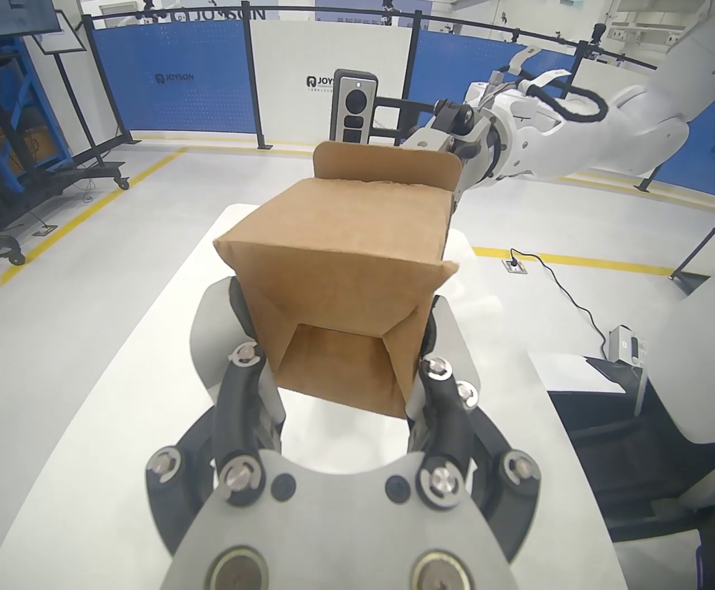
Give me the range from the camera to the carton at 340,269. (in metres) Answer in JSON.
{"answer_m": 0.08}
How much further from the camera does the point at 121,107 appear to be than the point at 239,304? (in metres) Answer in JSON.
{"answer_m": 2.48}
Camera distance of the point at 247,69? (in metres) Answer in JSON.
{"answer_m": 2.33}
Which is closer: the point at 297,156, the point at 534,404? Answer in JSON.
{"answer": "point at 534,404"}
